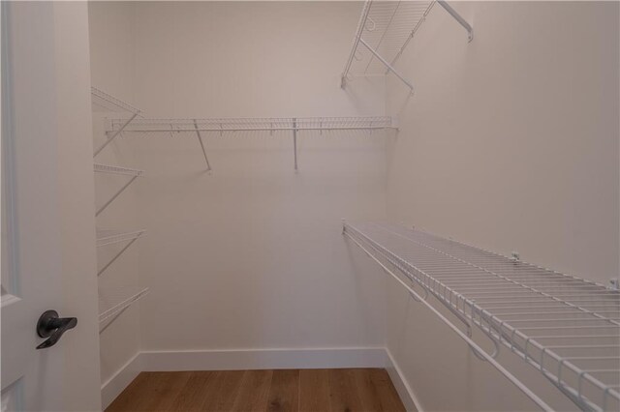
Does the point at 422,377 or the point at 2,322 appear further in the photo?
the point at 422,377

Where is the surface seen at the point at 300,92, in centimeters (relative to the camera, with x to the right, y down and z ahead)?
(-7, -83, 215)

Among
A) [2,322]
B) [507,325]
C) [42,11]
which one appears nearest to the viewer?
[507,325]

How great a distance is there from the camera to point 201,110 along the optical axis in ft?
7.02

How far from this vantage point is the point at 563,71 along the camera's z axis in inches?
28.6

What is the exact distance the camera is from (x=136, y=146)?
2117mm

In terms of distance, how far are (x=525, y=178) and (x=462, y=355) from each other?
0.73 meters

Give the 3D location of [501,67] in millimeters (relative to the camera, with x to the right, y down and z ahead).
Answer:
(613, -446, 946)

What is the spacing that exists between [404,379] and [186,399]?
1.36 m

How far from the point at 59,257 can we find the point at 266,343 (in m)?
1.72

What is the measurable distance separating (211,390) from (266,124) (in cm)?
183

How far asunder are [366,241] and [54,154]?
120cm

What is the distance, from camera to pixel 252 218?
2.16 meters

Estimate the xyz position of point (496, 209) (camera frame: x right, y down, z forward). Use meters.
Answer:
(0.62, 0.01, 0.98)

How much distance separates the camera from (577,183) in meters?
0.69

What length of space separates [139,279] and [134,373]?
2.09 feet

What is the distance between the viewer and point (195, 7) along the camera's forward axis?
212 centimetres

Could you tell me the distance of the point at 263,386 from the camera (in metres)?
1.95

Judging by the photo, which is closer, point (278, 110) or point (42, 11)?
point (42, 11)

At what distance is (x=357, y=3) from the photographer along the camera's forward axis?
7.02 ft

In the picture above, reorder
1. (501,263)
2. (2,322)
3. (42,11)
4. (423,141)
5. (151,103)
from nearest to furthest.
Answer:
(2,322), (42,11), (501,263), (423,141), (151,103)

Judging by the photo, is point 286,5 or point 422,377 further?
point 286,5

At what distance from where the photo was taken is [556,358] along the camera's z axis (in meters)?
0.35
